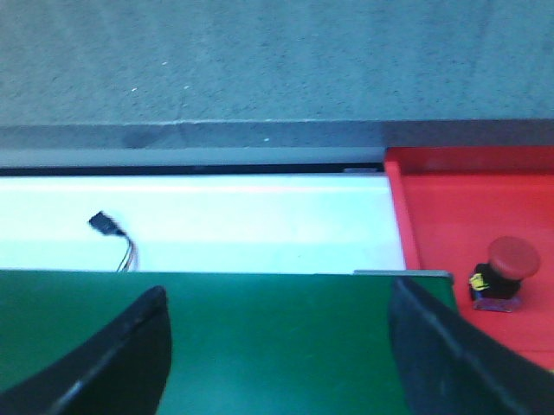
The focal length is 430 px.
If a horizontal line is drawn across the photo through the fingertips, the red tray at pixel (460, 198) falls above it.
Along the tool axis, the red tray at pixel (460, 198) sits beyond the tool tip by 34.3 cm.
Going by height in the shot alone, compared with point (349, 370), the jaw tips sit higher.
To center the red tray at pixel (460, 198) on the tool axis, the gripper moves 19.8 cm right and 9.5 cm down.
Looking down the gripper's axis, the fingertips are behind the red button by 20.4 cm.
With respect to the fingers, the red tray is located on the right.
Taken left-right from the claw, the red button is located 18.5 cm right.
